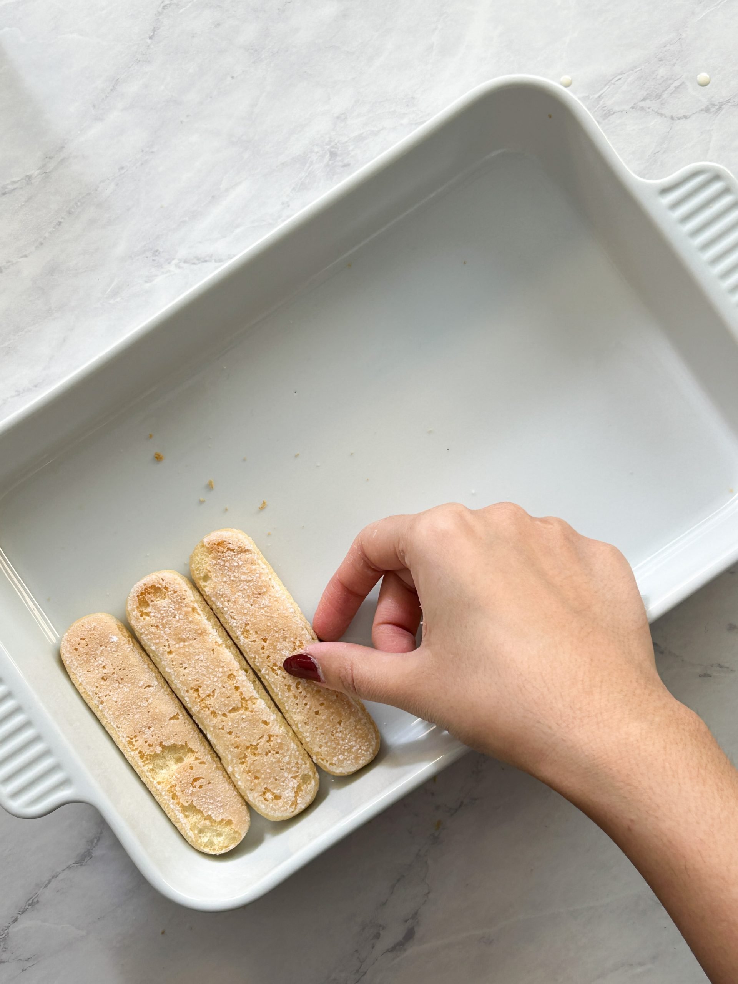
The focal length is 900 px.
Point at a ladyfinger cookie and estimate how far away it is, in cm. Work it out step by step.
Location: (276, 642)
Opposite edges: (208, 535), (357, 768)
Size in pixels = sqrt((357 - 208)^2 + (768 - 535)^2) = 277 px
Actual size: about 11.3 cm
Distance from the camera = focal length * actual size / size in pixels = 900 * 11.3 / 277 = 36.7 cm
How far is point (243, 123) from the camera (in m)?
0.397
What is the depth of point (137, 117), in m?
0.397
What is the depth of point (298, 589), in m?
0.381
